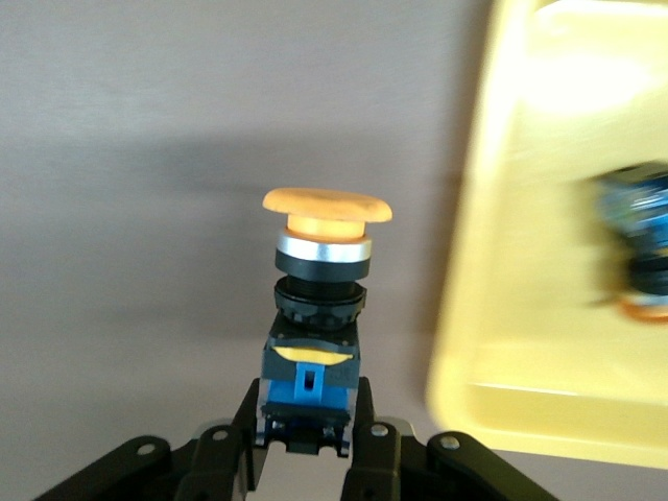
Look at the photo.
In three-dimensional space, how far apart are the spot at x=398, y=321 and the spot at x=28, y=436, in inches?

11.3 in

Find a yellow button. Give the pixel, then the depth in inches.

x=318, y=304, 4.6 in

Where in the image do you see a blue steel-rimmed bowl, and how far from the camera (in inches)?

There isn't a blue steel-rimmed bowl in this view.

